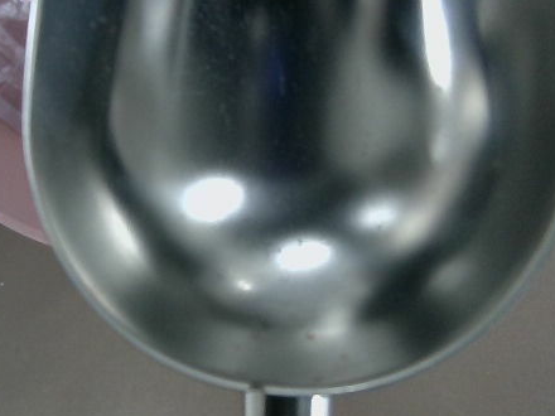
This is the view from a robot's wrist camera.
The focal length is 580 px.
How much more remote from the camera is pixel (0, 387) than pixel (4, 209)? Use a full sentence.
In this image, pixel (0, 387) is behind pixel (4, 209) by roughly 116 mm.
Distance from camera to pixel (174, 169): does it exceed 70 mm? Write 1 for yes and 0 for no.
1
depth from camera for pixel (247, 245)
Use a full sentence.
Relative to the camera, pixel (247, 245) sits at a depth of 121 mm.
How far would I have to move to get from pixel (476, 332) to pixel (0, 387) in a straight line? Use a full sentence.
Pixel (476, 332) and pixel (0, 387) are 284 mm apart.
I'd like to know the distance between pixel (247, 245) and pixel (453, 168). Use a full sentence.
Pixel (247, 245) and pixel (453, 168) sit about 43 mm from each other.
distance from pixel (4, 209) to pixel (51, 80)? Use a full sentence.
In the real scene, pixel (4, 209) and pixel (51, 80) are separated by 101 mm, point to point.
